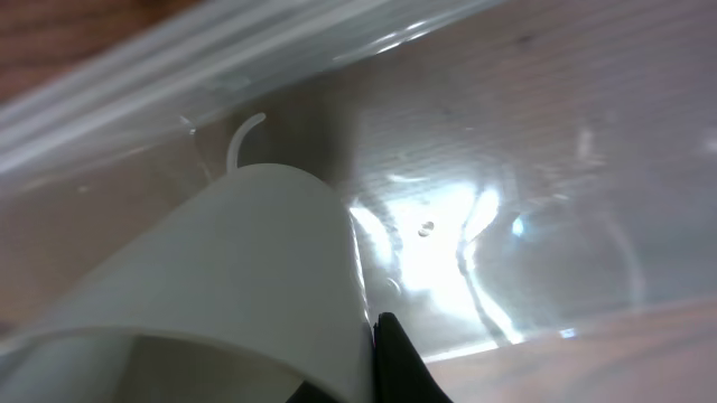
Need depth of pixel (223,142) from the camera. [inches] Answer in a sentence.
The camera is 6.2 inches from pixel (223,142).

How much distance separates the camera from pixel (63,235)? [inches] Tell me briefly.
7.2 inches or so.

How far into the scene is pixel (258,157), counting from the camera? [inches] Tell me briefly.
Estimated at 6.2 inches.

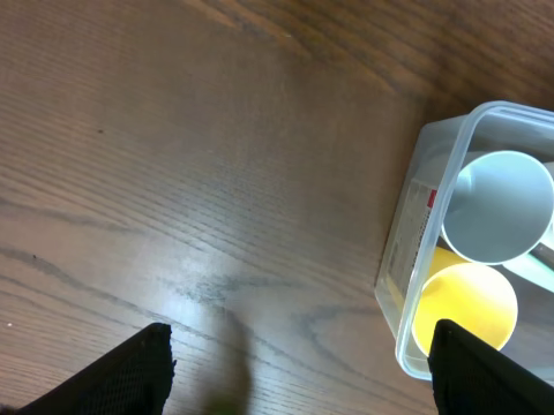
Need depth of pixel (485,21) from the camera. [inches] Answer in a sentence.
The camera is 11.6 inches from pixel (485,21).

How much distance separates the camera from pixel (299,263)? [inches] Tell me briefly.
13.0 inches or so.

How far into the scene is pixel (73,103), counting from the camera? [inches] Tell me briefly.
Estimated at 11.7 inches.

